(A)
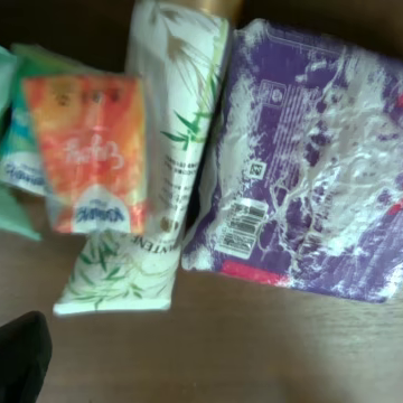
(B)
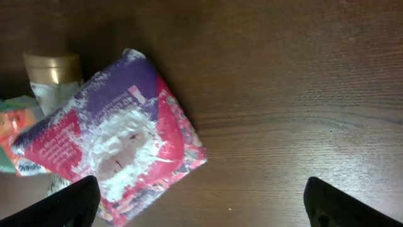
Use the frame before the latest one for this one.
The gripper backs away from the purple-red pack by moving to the left.
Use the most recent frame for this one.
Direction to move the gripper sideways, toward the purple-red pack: left.
